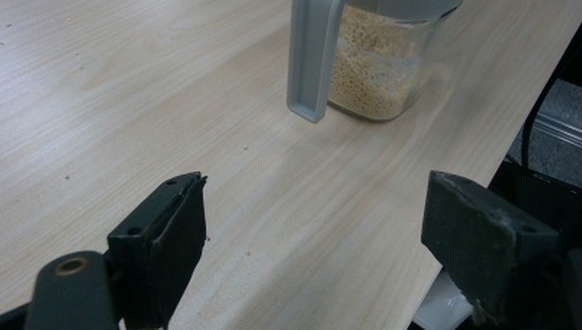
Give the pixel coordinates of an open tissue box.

I can't find the open tissue box in this picture.

